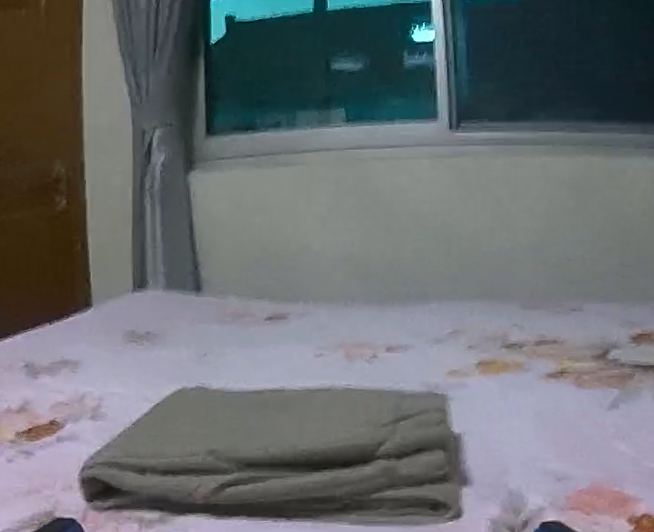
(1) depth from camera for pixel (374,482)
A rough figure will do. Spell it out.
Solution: Forty-eight centimetres.
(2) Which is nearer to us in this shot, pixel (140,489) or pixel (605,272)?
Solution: Pixel (140,489).
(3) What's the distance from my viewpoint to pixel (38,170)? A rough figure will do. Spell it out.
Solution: Two hundred thirty-one centimetres.
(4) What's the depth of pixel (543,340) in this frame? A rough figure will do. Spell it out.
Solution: One hundred seven centimetres.
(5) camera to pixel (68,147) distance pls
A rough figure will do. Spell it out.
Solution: Two hundred twenty-seven centimetres.
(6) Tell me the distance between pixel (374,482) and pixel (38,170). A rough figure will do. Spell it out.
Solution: Two hundred nineteen centimetres.
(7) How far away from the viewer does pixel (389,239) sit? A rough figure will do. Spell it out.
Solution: Two hundred six centimetres.
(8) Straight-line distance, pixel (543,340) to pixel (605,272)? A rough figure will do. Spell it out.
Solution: Ninety-seven centimetres.
